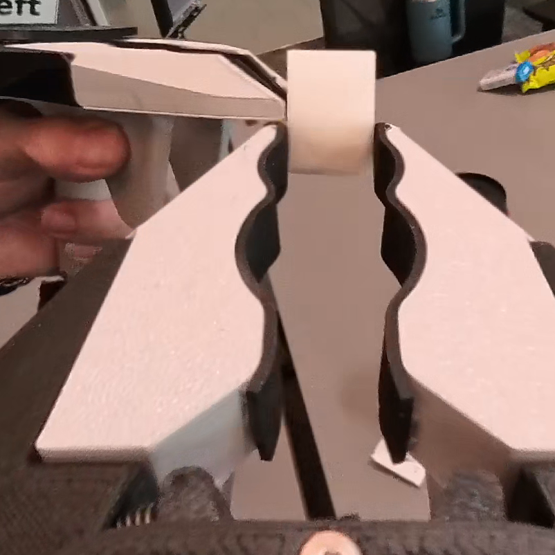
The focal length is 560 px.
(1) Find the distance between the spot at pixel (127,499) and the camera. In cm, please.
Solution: Estimated at 6.8 centimetres.
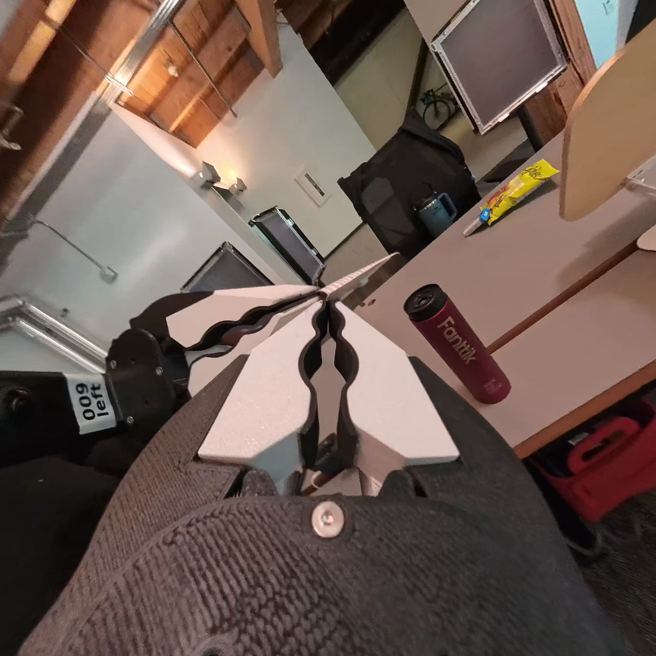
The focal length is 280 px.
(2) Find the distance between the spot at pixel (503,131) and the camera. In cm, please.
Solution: Estimated at 360.4 centimetres.
